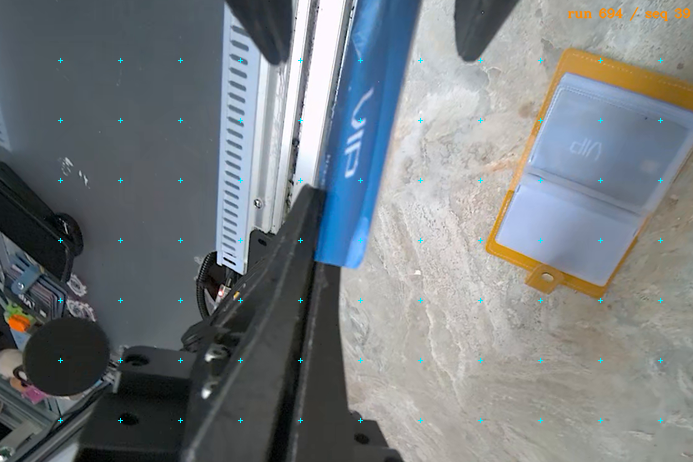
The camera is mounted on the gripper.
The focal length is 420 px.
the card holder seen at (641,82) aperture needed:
10.2 cm
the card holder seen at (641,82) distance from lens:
28.0 cm
